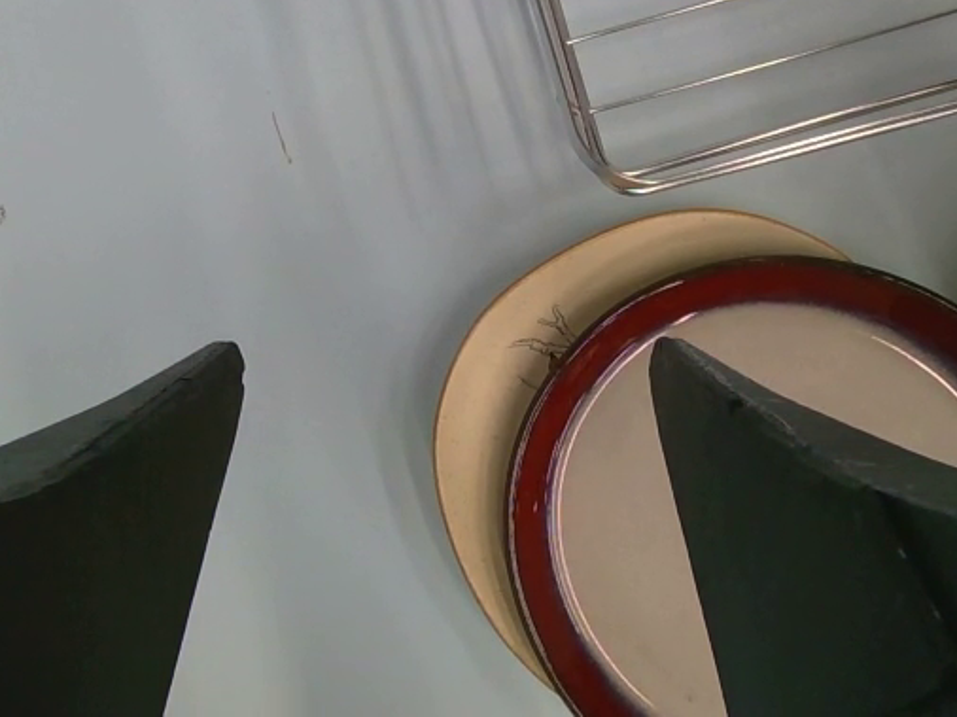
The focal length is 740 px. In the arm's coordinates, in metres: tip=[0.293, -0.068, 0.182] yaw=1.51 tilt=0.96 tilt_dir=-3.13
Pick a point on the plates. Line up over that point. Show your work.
Plates: pixel (626, 519)
Going straight down, the gripper lands at: (489, 340)
Error right in the image ≈ 0.053 m
Error up in the image ≈ -0.071 m
Image right, in the arm's axes = (cos(yaw), sin(yaw)) = (cos(1.51), sin(1.51)) = (0.061, 0.998)
Image up, in the arm's axes = (-sin(yaw), cos(yaw)) = (-0.998, 0.061)
Move = error right × image right + error up × image up = 0.053 × (0.061, 0.998) + (-0.071) × (-0.998, 0.061) = (0.074, 0.049) m
Target = tip + move = (0.293, -0.068) + (0.074, 0.049) = (0.367, -0.019) m
Distance to move = √(0.074² + 0.049²) = 0.089 m
Already lined up (within 0.02 m)? 0.089 ≥ 0.02, so no
